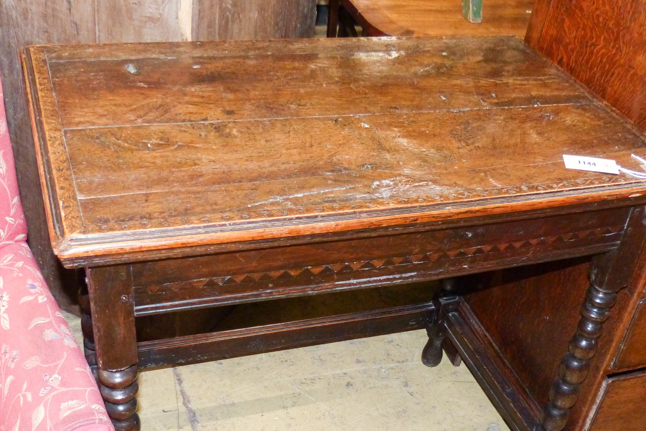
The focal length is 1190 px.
Physically, the table apron is about sixty-six centimetres in length.
In this image, the depth of the table apron is roughly one hundred fifty-eight centimetres.
From the lens, the table top near <315, 138> is about one hundred sixty-three centimetres away.
